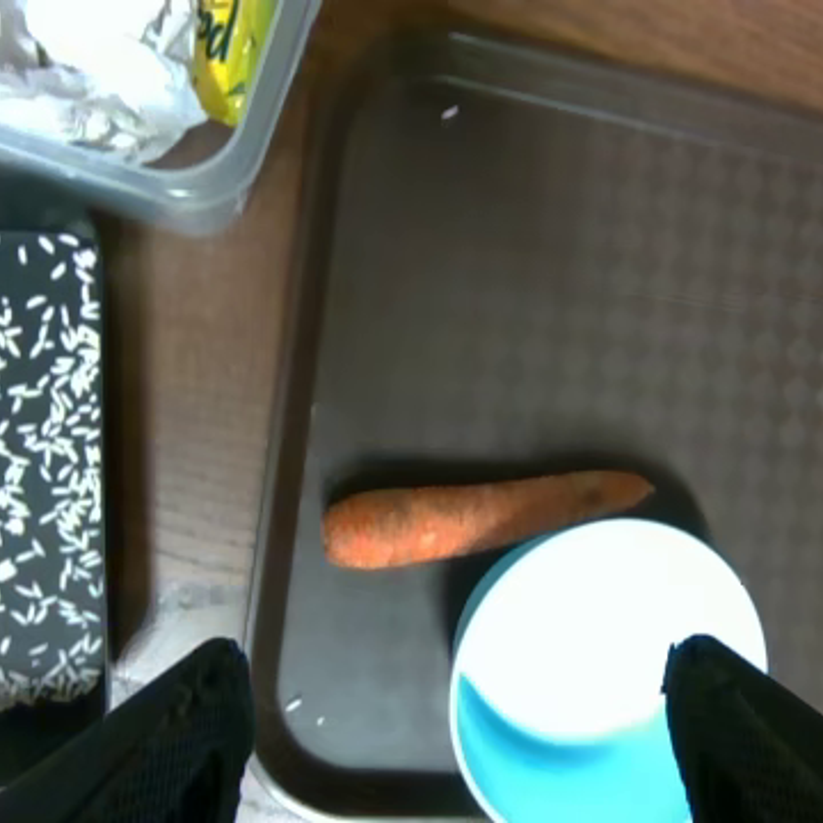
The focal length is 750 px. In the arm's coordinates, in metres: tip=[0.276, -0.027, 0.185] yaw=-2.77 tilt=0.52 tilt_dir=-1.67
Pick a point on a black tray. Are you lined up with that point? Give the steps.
Black tray: at (643, 273)
Spot straight below the gripper: (329, 509)
Error right in the image ≈ 0.131 m
Error up in the image ≈ 0.095 m
Image right, in the arm's axes = (cos(yaw), sin(yaw)) = (cos(-2.77), sin(-2.77)) = (-0.932, -0.363)
Image up, in the arm's axes = (-sin(yaw), cos(yaw)) = (0.363, -0.932)
Move = error right · image right + error up · image up = 0.131 · (-0.932, -0.363) + 0.095 · (0.363, -0.932) = (-0.088, -0.136) m
Target = tip + move = (0.276, -0.027) + (-0.088, -0.136) = (0.188, -0.163) m
Length of the move = √((-0.088)² + (-0.136)²) = 0.162 m
Lined up (within 0.02 m)? 0.162 ≥ 0.02, so no
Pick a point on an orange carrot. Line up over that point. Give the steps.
Orange carrot: at (394, 526)
Spot straight below the gripper: (329, 509)
Error right in the image ≈ 0.023 m
Error up in the image ≈ -0.006 m
Image right, in the arm's axes = (cos(yaw), sin(yaw)) = (cos(-2.77), sin(-2.77)) = (-0.932, -0.363)
Image up, in the arm's axes = (-sin(yaw), cos(yaw)) = (0.363, -0.932)
Move = error right · image right + error up · image up = 0.023 · (-0.932, -0.363) + (-0.006) · (0.363, -0.932) = (-0.024, -0.003) m
Target = tip + move = (0.276, -0.027) + (-0.024, -0.003) = (0.252, -0.030) m
Length of the move = √((-0.024)² + (-0.003)²) = 0.024 m
Already lined up (within 0.02 m)? 0.024 ≥ 0.02, so no
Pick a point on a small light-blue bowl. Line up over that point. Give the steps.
Small light-blue bowl: at (602, 593)
Spot straight below the gripper: (329, 509)
Error right in the image ≈ 0.114 m
Error up in the image ≈ -0.039 m
Image right, in the arm's axes = (cos(yaw), sin(yaw)) = (cos(-2.77), sin(-2.77)) = (-0.932, -0.363)
Image up, in the arm's axes = (-sin(yaw), cos(yaw)) = (0.363, -0.932)
Move = error right · image right + error up · image up = 0.114 · (-0.932, -0.363) + (-0.039) · (0.363, -0.932) = (-0.120, -0.005) m
Target = tip + move = (0.276, -0.027) + (-0.120, -0.005) = (0.156, -0.032) m
Length of the move = √((-0.120)² + (-0.005)²) = 0.120 m
Already lined up (within 0.02 m)? 0.120 ≥ 0.02, so no
